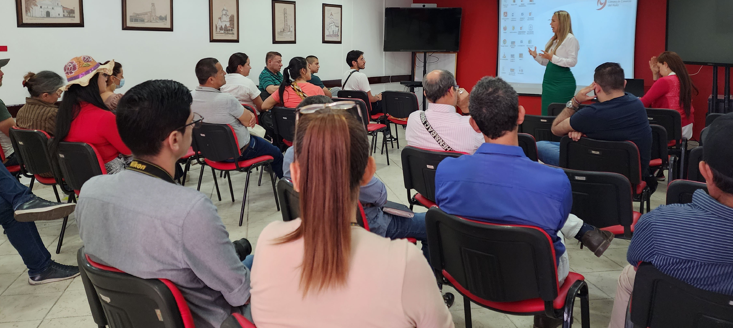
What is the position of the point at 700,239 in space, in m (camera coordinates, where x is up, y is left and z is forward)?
(-0.20, -0.90, 1.39)

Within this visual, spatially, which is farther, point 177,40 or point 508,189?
point 177,40

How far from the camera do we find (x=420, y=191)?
10.0 feet

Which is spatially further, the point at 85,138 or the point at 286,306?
the point at 85,138

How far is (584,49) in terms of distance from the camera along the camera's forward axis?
836 cm

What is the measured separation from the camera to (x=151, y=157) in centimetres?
161

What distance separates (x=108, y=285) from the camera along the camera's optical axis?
1.38 meters

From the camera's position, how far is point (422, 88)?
1026cm

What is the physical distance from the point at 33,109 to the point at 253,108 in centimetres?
201

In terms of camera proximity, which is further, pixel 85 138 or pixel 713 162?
pixel 85 138

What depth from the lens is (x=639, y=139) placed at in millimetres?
3293

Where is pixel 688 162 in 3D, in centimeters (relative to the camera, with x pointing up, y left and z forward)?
(1, -242, 389)

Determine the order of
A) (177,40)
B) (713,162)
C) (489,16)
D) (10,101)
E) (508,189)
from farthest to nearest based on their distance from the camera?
(489,16), (177,40), (10,101), (508,189), (713,162)

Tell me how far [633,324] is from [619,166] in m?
1.76

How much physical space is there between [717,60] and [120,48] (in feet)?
23.1

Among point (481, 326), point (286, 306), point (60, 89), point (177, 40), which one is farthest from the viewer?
point (177, 40)

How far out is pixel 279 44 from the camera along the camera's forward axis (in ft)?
26.3

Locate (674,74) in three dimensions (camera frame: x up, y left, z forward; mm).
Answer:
(814, -2794, 4698)

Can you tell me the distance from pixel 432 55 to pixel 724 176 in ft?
29.6

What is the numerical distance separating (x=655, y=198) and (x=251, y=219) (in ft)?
11.4

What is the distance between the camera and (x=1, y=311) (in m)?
2.80

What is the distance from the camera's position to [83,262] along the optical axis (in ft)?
4.72

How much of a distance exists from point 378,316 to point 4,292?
2.93m
